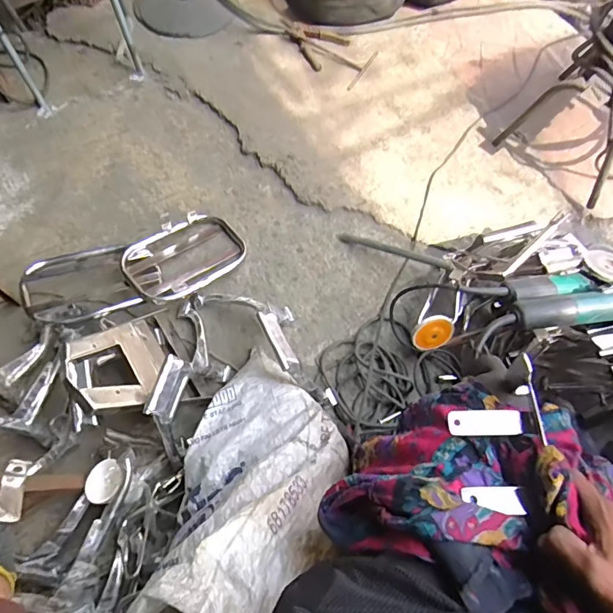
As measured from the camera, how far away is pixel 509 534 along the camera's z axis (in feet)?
1.372

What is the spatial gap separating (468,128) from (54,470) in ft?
4.732

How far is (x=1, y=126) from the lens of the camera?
1.432m

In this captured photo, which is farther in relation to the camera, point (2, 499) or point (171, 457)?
point (171, 457)

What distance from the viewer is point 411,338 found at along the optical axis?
1033mm

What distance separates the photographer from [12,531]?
0.892m

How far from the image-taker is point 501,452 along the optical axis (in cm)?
47.4

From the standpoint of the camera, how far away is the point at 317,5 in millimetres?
1517

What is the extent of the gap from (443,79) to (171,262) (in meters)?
1.086

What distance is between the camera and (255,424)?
822 mm

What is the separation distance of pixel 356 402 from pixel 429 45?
132.6 cm

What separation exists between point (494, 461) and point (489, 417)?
0.149 feet

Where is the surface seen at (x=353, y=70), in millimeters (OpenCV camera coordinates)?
(159, -791, 1484)

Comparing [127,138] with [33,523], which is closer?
[33,523]

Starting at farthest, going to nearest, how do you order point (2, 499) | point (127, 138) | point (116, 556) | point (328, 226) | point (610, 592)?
point (127, 138)
point (328, 226)
point (116, 556)
point (2, 499)
point (610, 592)

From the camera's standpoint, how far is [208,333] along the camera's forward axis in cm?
108.1

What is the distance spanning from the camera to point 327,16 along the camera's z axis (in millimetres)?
1544

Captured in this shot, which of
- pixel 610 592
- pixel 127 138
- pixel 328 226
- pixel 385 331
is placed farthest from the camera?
pixel 127 138

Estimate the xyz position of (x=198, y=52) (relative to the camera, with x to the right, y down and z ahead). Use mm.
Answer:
(-376, -882, 1536)

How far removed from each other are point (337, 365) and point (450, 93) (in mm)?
1003

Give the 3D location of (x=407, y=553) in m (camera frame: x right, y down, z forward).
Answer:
(0.097, 0.238, 0.426)

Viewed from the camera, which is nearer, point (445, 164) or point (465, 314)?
point (465, 314)

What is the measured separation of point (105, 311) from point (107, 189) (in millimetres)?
456
